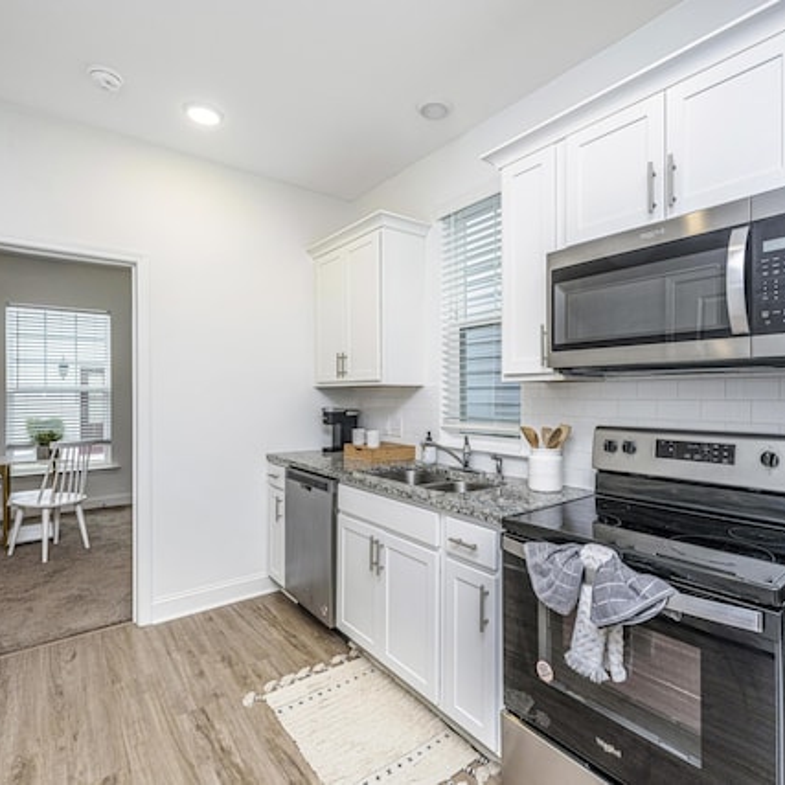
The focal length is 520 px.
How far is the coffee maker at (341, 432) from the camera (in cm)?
360.9
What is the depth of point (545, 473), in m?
2.180
